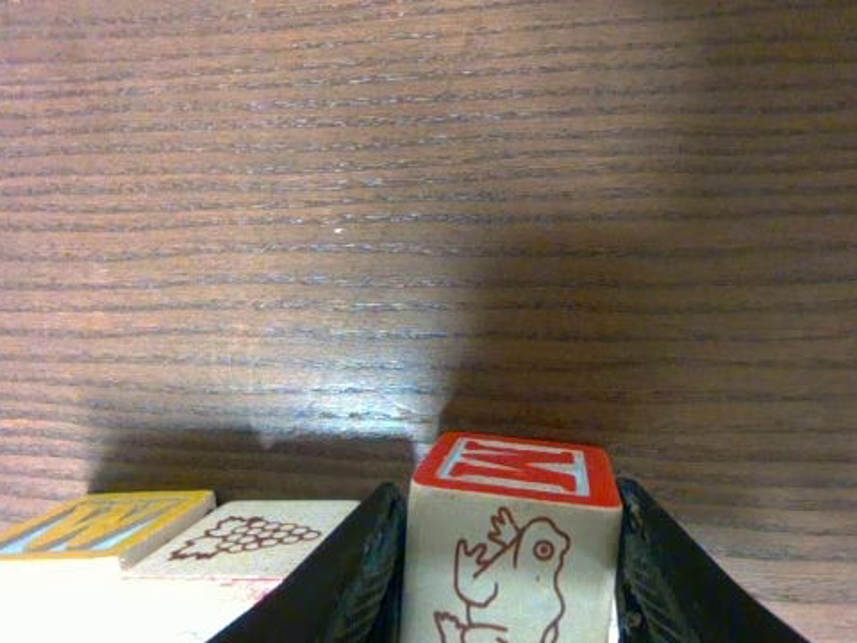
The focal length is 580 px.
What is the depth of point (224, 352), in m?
0.114
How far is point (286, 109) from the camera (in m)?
0.110
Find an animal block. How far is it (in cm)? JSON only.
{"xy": [513, 499], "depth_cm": 8.1}
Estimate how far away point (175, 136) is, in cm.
11.2
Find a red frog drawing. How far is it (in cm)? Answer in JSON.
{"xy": [506, 572], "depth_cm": 8.0}
